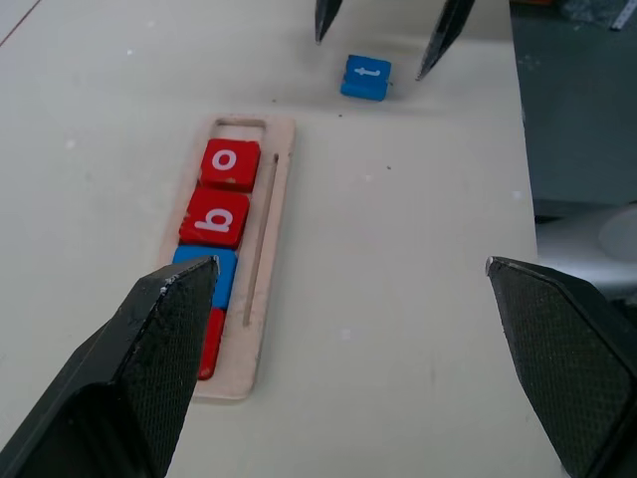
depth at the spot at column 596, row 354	62 millimeters
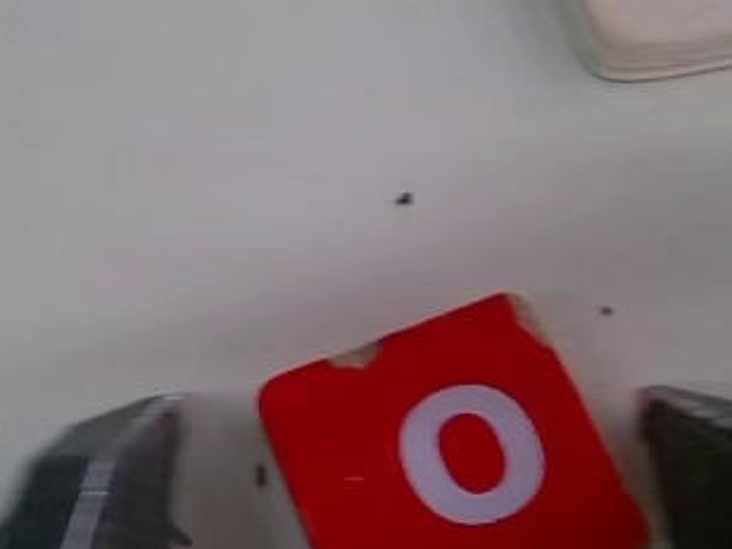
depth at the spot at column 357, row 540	88 millimeters
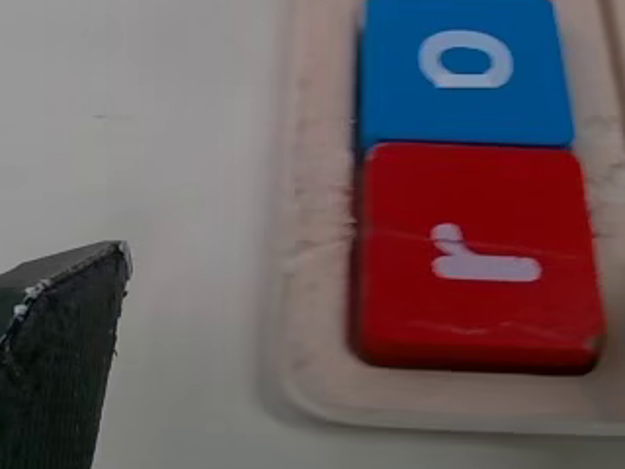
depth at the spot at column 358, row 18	130 millimeters
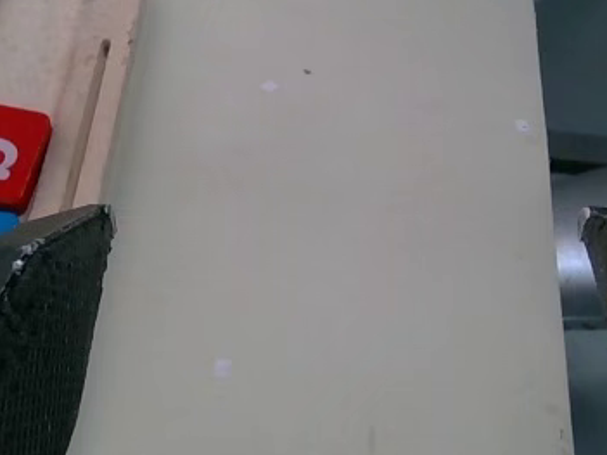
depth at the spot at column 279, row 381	182 millimeters
